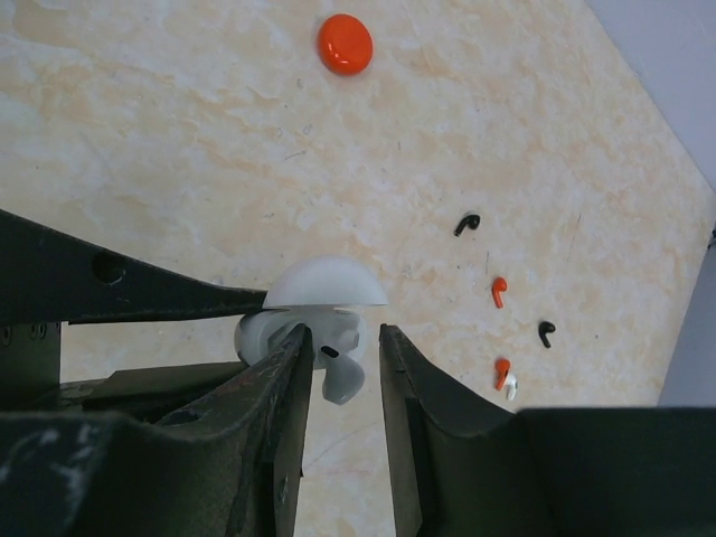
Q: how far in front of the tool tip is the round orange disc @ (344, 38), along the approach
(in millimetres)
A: 301
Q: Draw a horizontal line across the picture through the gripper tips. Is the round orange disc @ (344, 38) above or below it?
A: above
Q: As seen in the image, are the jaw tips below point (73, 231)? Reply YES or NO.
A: YES
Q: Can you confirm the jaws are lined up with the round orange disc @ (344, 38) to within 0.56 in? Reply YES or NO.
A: NO
